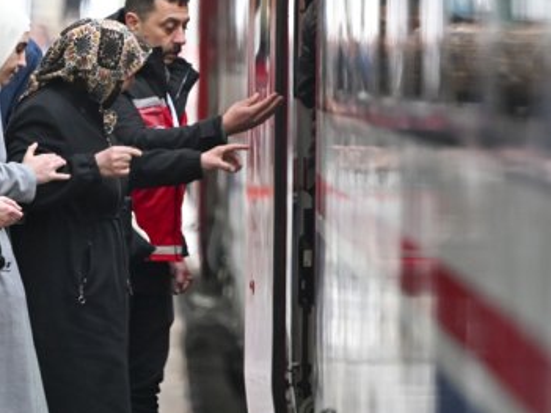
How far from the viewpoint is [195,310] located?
3325 centimetres

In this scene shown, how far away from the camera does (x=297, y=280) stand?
47.0 feet

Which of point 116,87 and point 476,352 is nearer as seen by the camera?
point 476,352

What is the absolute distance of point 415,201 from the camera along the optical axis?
24.7 ft

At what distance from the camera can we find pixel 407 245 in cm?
781

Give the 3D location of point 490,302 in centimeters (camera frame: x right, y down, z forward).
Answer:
(24, 11, 599)

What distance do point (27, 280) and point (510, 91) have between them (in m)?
9.00

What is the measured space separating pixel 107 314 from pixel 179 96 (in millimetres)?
2612

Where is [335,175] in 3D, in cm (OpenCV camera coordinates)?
(13, -7, 1156)

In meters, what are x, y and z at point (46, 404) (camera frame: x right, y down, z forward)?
(-0.62, 0.54, 14.51)

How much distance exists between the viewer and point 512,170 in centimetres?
559

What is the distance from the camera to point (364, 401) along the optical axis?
9.50m

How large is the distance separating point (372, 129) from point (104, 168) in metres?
5.13

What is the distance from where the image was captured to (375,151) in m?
8.94

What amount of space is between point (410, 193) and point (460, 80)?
1.20 metres

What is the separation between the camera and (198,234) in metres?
34.2

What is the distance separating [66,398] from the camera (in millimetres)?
14816

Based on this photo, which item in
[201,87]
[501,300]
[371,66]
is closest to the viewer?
[501,300]

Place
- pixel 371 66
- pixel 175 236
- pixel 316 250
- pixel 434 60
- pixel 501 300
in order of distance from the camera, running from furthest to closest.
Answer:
pixel 175 236 → pixel 316 250 → pixel 371 66 → pixel 434 60 → pixel 501 300

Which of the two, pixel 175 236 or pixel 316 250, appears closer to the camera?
pixel 316 250

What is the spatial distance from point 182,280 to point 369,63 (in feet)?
22.7

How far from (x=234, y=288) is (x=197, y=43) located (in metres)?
11.5

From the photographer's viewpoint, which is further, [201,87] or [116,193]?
[201,87]
